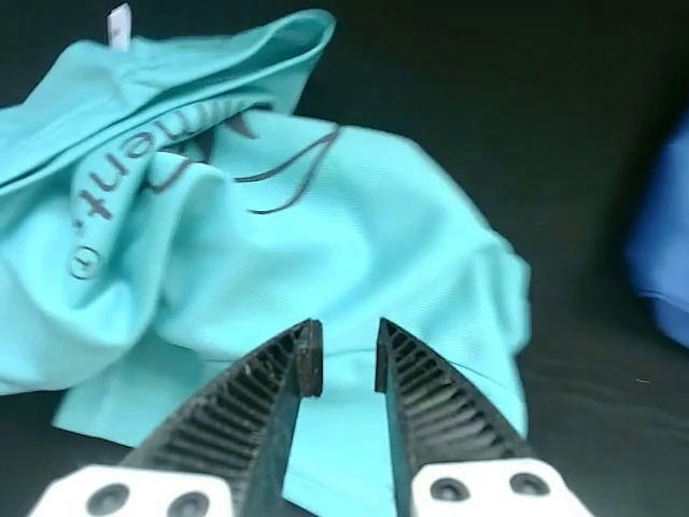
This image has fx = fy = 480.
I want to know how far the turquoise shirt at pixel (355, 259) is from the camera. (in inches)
That's 8.1in.
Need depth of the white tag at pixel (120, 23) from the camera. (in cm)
Close to 22.7cm.
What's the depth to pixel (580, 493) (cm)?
The depth is 20.3cm.
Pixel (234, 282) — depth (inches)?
Looks like 7.5in.
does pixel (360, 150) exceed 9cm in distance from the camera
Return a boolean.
True
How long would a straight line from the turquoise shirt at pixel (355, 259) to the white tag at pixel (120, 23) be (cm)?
About 15.7cm.
